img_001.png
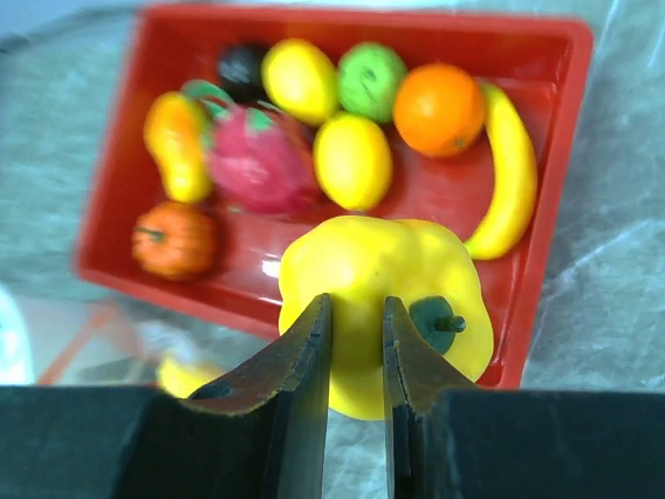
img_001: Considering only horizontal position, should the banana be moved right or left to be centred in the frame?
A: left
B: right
A
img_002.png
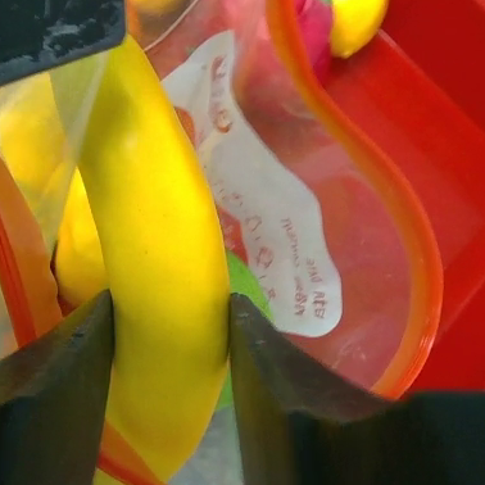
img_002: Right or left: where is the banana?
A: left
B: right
A
